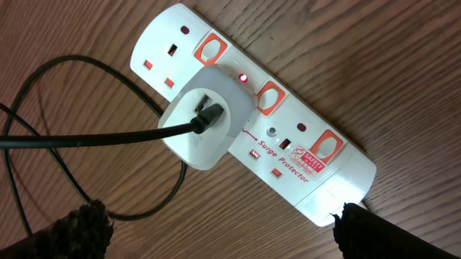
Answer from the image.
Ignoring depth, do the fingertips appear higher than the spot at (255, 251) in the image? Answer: yes
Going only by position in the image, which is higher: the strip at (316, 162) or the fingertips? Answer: the strip at (316, 162)
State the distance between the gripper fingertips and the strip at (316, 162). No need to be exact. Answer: approximately 10 cm
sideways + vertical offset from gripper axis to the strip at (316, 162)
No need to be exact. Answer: right 6 cm, down 2 cm
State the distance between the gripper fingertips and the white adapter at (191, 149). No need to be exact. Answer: approximately 7 cm
